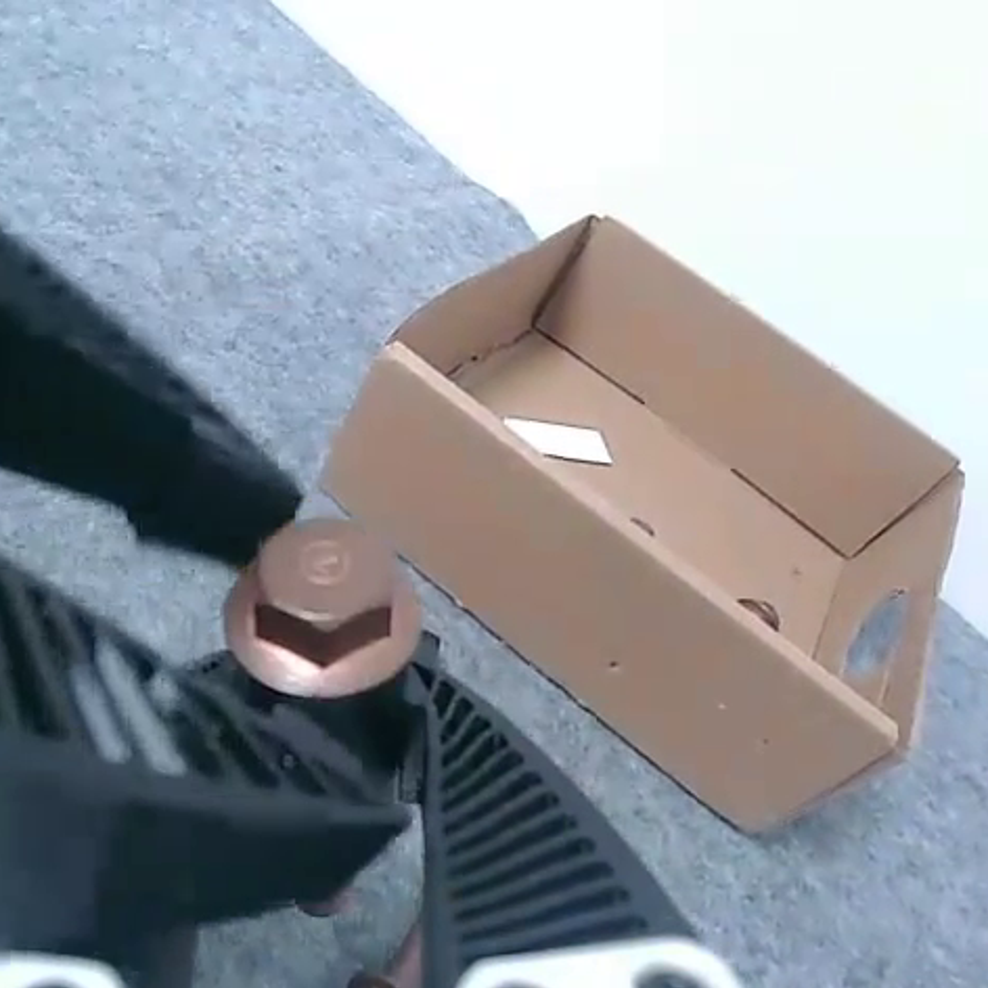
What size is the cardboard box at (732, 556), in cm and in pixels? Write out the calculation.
True span ≈ 19.8 cm
Endpoints: (413, 317), (922, 699)
Apparent span = √((922 - 413)² + (699 - 317)²) = 636 px
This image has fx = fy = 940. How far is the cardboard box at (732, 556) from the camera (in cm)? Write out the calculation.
Distance from the camera = focal length × true span / apparent span = 940 × 19.8 / 636 = 29.3 cm
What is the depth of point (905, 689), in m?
0.292
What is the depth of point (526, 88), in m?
0.516
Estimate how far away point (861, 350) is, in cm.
44.7
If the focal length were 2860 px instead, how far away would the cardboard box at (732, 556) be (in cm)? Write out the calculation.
Distance from the camera = focal length × true span / apparent span = 2860 × 19.8 / 636 = 89.0 cm
